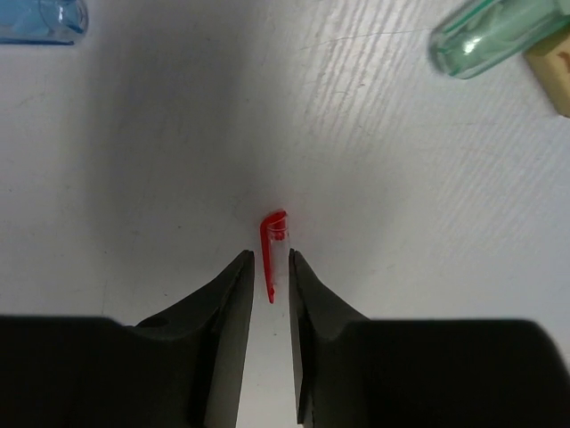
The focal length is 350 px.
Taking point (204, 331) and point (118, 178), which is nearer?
point (204, 331)

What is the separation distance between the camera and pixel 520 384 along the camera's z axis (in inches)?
1.20

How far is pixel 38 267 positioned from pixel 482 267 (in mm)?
220

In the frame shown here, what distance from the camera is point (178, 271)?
0.17m

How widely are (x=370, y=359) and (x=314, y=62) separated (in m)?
0.12

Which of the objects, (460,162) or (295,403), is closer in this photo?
(295,403)

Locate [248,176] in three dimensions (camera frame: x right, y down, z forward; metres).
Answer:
(-0.016, -0.018, 0.151)

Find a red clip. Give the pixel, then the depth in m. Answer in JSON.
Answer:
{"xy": [278, 234], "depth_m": 0.162}

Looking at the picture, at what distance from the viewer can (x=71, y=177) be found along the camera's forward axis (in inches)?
5.84

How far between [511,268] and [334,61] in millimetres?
137

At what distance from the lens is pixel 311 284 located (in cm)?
10.3

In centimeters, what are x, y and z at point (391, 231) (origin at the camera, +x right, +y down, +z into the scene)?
(5.0, 0.6, 16.5)

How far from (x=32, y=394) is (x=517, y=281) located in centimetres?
20.8

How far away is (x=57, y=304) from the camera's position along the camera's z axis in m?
0.18

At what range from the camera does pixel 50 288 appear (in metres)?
0.17

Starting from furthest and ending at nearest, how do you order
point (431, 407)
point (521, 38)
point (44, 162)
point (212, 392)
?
1. point (44, 162)
2. point (521, 38)
3. point (212, 392)
4. point (431, 407)

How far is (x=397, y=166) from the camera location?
0.15 meters

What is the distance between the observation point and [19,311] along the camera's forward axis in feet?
0.59
